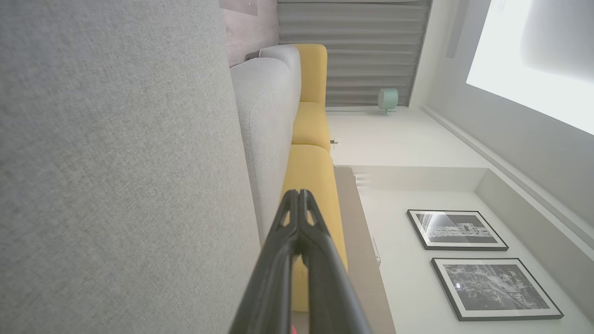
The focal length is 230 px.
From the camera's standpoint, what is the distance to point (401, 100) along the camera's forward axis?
12.239 ft

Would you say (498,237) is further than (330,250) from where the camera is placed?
Yes

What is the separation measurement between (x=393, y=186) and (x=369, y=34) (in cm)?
238.6

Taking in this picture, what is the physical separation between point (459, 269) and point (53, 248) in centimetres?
190.5

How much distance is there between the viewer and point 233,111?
36.7 cm

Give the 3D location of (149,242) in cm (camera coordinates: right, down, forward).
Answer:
(-11.3, 5.0, 17.1)

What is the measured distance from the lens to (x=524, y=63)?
188.9 cm

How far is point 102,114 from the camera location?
0.130m

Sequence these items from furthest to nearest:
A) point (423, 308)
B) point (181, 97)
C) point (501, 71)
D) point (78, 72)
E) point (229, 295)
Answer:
1. point (501, 71)
2. point (423, 308)
3. point (229, 295)
4. point (181, 97)
5. point (78, 72)

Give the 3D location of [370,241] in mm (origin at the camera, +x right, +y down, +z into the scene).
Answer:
(444, 392, 1375)

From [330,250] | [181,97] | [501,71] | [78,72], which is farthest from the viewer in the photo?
[501,71]

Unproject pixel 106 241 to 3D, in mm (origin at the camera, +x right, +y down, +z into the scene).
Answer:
(-118, 40, 136)

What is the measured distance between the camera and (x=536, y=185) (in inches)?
69.27

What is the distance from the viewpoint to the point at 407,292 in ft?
4.484

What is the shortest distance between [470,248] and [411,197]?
2.149 ft

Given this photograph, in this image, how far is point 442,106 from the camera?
319.8 cm

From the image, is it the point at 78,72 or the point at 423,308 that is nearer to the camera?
the point at 78,72

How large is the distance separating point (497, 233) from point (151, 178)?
2.364 m

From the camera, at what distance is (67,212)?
0.113 m

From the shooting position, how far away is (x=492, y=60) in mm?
2254

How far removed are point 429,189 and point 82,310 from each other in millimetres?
2576

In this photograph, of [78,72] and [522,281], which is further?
[522,281]

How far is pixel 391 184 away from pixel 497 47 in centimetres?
177.1
